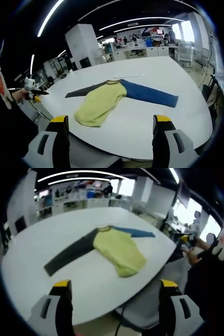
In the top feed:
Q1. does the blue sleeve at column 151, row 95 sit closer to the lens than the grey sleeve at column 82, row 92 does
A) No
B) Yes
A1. B

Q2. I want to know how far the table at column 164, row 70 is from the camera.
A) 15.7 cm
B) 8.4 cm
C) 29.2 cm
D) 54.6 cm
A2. D

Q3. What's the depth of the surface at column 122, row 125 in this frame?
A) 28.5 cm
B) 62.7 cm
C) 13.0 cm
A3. A

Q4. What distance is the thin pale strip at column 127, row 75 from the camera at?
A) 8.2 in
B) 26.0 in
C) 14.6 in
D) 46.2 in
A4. B

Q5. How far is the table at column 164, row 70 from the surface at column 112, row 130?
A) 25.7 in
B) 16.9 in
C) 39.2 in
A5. A

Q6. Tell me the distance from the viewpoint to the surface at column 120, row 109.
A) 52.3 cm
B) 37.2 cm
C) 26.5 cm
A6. B

